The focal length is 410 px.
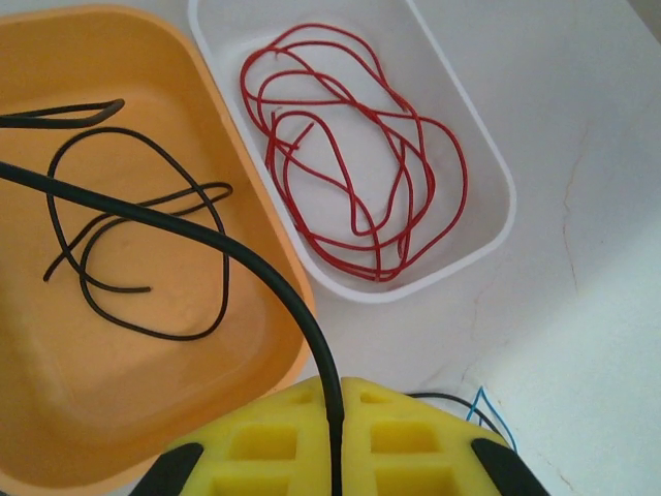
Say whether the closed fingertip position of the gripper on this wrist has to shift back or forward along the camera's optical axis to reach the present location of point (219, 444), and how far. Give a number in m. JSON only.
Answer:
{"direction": "back", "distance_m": 0.030}

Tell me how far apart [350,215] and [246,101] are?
0.115 meters

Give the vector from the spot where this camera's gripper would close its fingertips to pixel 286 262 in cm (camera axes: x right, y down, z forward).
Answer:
(-2.6, -2.6, 13.4)

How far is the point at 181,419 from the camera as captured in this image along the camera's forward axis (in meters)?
0.229

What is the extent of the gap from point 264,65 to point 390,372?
25.3 centimetres

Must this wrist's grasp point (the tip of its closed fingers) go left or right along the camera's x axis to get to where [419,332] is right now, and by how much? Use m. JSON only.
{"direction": "right", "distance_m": 0.064}

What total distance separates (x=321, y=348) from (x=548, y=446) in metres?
0.315

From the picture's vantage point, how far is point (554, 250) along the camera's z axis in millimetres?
355

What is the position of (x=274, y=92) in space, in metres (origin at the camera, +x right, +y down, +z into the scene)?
(-0.044, -0.121, 0.316)

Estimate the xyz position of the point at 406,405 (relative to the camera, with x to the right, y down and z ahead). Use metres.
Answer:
(0.014, 0.030, 0.076)

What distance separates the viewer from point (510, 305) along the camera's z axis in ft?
1.076

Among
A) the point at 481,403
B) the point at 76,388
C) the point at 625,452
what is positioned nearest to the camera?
the point at 76,388

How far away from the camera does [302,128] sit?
315mm

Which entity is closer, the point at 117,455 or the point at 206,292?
the point at 117,455

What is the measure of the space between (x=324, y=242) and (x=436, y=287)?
9.6 centimetres

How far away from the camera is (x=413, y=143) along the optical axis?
337 mm

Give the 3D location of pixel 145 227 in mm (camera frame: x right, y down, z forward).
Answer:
(-122, -13, 265)

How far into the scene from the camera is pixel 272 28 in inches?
12.62

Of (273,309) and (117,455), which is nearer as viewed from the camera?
(117,455)

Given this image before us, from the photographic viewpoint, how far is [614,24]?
0.463 meters

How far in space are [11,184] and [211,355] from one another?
163 mm

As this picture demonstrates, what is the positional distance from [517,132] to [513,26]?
0.128 m

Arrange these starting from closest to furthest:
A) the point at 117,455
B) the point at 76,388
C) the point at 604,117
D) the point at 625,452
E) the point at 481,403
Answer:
the point at 117,455, the point at 76,388, the point at 481,403, the point at 625,452, the point at 604,117

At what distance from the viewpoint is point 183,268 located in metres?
0.265

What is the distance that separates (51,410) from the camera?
22.0 centimetres

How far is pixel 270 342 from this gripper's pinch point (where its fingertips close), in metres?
0.175

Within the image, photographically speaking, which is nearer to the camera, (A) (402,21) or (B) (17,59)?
(B) (17,59)
